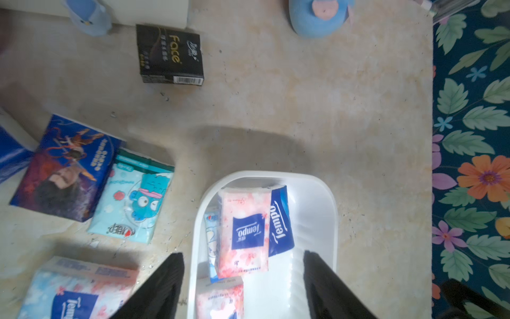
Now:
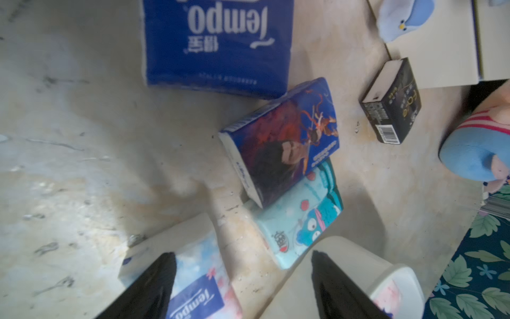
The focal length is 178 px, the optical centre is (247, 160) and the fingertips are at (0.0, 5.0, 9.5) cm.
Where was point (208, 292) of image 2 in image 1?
[72, 300]
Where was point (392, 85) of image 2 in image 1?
[139, 54]
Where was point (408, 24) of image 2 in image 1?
[86, 18]
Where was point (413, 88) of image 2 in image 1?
[167, 34]
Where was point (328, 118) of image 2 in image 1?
[77, 134]
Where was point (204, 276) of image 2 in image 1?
[56, 295]
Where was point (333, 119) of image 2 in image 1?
[84, 130]
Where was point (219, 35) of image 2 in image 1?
out of view
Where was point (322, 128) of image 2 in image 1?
[78, 143]
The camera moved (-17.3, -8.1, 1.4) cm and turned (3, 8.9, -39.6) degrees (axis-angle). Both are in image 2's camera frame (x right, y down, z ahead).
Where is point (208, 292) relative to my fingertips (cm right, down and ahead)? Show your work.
In image 1: (72, 300)
Lens distortion: small
Corrected for the turn = (72, 300) rotated by (-3, -8.9, 39.6) degrees = (-71, 154)
Shift in x = -71 - 208 = -279 px
Pixels from centre = -71 - 247 = -318 px
Depth = (focal length * move right - pixels from centre * move ahead) / shift = (178 * (-17.3) - (-318) * 1.4) / (-279) = (-3079.4 - (-445.2)) / (-279) = -2634.2 / (-279) = 9.4 cm
Right of the camera ≈ -2.1 cm
Down from the camera ≈ 6.6 cm
From the fingertips = (right, down, depth) - fingertips = (-2.1, 6.6, 9.4) - (0.0, 5.0, 9.5) = (-2.1, 1.6, -0.1) cm
Between the fingers? maybe
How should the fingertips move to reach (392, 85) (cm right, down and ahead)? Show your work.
In image 1: (139, 54)
Lens distortion: small
Corrected for the turn = (139, 54) rotated by (-3, -8.9, 39.6) degrees = (202, 4)
Shift in x = 202 - 392 = -190 px
Pixels from centre = 202 - 247 = -45 px
Depth = (focal length * move right - pixels from centre * move ahead) / shift = (178 * (-17.3) - (-45) * 1.4) / (-190) = (-3079.4 - (-63)) / (-190) = -3016.4 / (-190) = 15.9 cm
Right of the camera ≈ 13.1 cm
Down from the camera ≈ -6.3 cm
From the fingertips = (right, down, depth) - fingertips = (13.1, -6.3, 15.9) - (0.0, 5.0, 9.5) = (13.1, -11.3, 6.4) cm
Between the fingers? no
